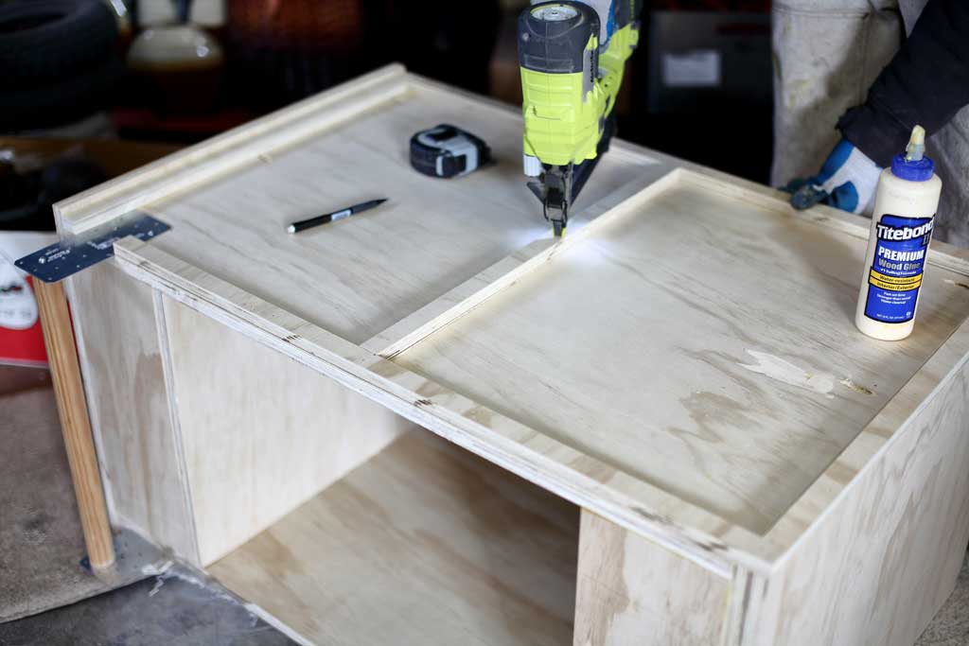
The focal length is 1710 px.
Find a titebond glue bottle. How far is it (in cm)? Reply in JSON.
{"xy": [899, 242], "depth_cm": 162.2}
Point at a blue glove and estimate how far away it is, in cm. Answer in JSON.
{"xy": [839, 183], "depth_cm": 192.3}
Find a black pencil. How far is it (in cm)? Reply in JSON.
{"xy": [333, 216], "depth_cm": 187.2}
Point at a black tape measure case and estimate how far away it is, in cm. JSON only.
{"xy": [448, 152], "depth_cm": 194.5}
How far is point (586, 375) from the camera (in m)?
1.64
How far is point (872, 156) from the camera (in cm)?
188.0
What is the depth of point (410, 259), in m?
1.81
